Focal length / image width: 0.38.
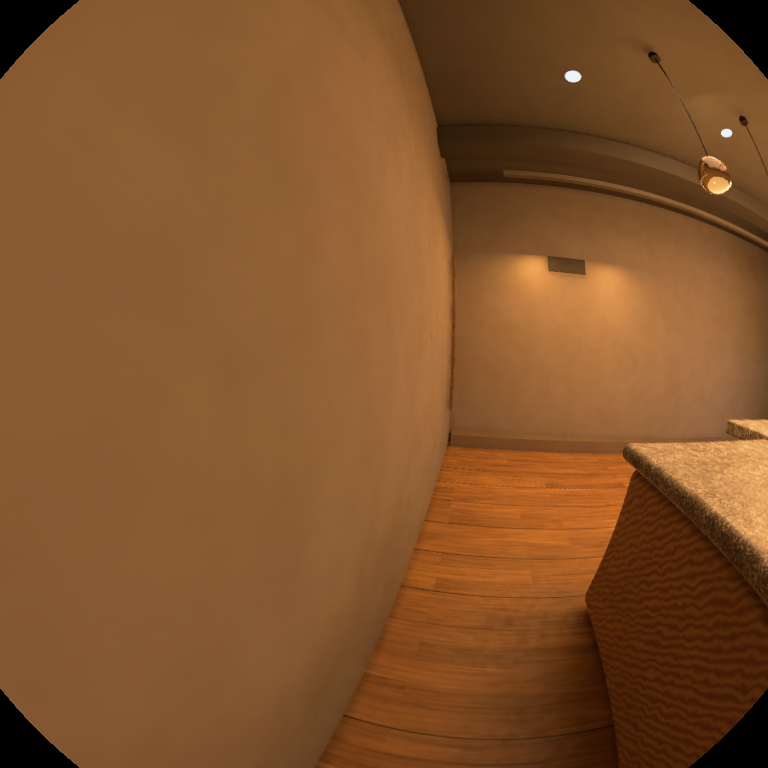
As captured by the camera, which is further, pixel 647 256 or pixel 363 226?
pixel 647 256

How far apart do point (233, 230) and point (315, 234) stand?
0.209 metres

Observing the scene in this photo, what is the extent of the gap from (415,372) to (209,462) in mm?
1215

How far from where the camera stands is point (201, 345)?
0.274m

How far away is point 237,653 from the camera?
0.273m

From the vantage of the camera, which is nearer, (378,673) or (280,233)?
(280,233)

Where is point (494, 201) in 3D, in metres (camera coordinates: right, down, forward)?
(1.648, -2.722, 3.612)

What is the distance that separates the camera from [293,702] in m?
0.372

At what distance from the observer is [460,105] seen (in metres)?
2.011

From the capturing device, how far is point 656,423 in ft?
10.621

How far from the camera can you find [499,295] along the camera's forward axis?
3.815 m

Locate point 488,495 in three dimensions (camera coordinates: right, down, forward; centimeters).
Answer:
(101.4, 108.2, 260.6)

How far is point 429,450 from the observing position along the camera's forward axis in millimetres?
2181

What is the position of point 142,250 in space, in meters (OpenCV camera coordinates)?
(-0.218, -0.121, 0.185)

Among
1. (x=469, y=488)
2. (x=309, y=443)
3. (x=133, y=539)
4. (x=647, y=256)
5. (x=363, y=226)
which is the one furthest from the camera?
(x=647, y=256)

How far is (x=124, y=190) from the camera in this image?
0.146 metres

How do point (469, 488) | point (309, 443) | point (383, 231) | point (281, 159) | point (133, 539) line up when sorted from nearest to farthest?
point (133, 539) → point (281, 159) → point (309, 443) → point (383, 231) → point (469, 488)

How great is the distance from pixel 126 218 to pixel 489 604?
6.489 feet

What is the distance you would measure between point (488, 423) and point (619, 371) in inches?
86.99

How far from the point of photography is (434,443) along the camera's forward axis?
2.485 meters

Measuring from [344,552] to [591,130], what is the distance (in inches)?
166.16

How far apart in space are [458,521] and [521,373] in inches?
97.79

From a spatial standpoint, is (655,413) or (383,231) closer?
(383,231)
